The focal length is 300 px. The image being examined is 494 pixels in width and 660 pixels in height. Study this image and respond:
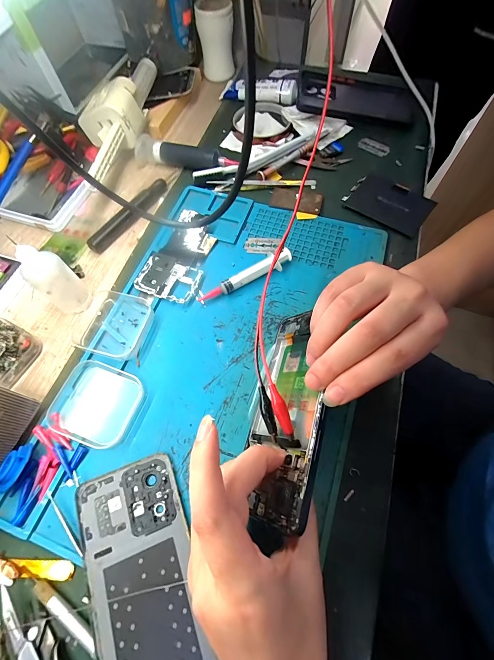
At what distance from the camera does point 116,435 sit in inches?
9.86

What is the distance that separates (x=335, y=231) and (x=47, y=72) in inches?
16.51

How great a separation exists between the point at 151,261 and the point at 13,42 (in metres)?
0.328

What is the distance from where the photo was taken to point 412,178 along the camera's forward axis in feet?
1.188

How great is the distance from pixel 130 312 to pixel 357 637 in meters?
0.304

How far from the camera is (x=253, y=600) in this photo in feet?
0.441

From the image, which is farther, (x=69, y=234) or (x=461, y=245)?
(x=69, y=234)

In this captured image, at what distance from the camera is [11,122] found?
40.5cm

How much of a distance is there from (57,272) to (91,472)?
17.4 cm

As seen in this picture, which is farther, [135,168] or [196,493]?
[135,168]

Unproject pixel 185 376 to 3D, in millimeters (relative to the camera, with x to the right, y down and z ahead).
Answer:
(-56, 43, 272)

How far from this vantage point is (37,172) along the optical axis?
0.384m

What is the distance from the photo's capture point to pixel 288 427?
0.199m

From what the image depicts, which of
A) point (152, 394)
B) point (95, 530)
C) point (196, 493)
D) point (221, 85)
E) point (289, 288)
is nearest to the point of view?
point (196, 493)

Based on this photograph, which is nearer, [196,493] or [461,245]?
[196,493]

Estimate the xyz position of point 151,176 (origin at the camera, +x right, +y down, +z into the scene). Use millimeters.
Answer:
(-126, -201, 390)

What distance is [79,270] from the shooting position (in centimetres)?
33.2

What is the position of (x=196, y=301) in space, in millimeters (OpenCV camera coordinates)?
(-51, -29, 304)

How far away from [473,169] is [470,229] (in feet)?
2.314

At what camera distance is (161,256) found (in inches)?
12.76

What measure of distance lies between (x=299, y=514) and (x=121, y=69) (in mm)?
625

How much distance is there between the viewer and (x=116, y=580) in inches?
8.00

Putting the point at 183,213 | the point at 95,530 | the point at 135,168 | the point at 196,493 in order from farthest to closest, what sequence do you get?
the point at 135,168
the point at 183,213
the point at 95,530
the point at 196,493
